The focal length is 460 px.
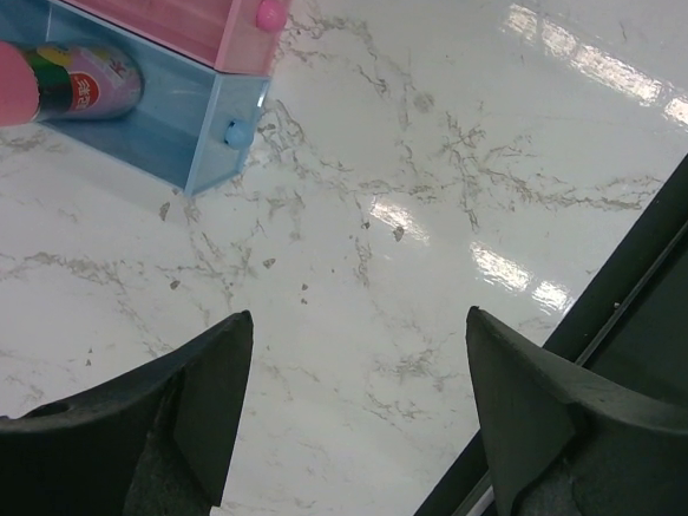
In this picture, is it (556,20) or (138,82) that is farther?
(138,82)

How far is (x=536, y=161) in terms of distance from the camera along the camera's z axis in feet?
1.015

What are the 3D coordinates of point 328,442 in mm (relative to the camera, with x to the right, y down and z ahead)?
(-13, 163, 410)

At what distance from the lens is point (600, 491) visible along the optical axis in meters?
0.063

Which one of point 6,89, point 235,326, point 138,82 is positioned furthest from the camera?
point 138,82

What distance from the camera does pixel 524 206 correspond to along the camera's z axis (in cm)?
32.0

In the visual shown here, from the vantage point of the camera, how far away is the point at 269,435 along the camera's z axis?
0.419 meters

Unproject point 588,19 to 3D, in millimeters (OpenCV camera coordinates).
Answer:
(152, -148, 279)

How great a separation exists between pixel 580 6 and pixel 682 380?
27.4 centimetres

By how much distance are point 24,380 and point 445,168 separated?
435mm

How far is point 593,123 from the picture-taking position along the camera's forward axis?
0.296 metres

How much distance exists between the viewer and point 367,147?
326 millimetres

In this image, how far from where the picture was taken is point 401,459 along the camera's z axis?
0.403 metres

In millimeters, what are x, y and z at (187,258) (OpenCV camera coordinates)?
(-126, 0, 378)

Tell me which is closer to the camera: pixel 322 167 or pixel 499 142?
pixel 499 142

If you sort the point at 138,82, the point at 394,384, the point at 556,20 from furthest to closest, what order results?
1. the point at 394,384
2. the point at 138,82
3. the point at 556,20

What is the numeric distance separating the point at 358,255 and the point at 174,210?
149mm

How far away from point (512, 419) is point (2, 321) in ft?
1.576

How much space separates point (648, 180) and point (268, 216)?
0.880 feet

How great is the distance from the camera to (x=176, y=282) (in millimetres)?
387

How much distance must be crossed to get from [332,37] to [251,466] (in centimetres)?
37.3

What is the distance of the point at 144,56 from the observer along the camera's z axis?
0.329 metres

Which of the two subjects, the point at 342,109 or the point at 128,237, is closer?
the point at 342,109
